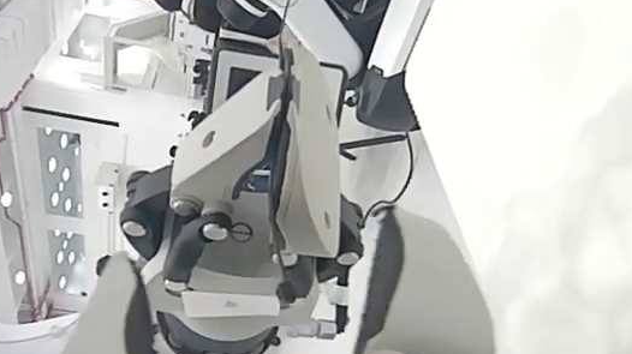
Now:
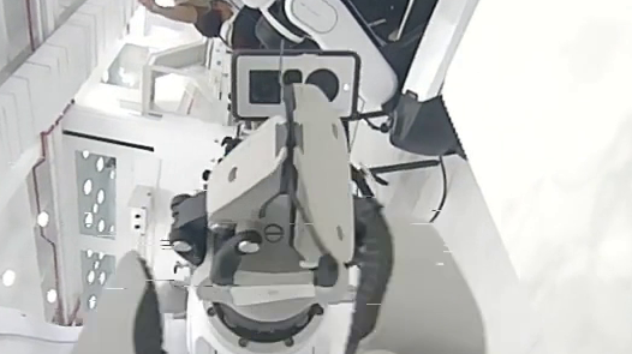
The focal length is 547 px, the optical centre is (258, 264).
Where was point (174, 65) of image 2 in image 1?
[137, 36]
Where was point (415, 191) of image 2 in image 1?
[381, 167]
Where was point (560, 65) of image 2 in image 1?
[521, 61]
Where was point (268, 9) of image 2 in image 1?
out of view
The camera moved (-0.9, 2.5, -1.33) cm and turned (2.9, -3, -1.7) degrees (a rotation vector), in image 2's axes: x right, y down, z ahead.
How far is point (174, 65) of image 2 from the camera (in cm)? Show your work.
Same point in image 1: (137, 36)
Lens distortion: small
Corrected for the turn = (137, 36) rotated by (-2.9, 3, 1.7) degrees = (175, 67)
Parallax in y = 67 − 65 = 2 px, too small to triangulate
Estimated depth ≈ 560.8 cm
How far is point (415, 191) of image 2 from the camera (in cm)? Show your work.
Same point in image 1: (381, 167)
Lens distortion: small
Corrected for the turn = (381, 167) rotated by (-2.9, 3, 1.7) degrees = (413, 198)
Parallax in y = 198 − 191 = 7 px, too small to triangulate
Estimated depth ≈ 275.4 cm
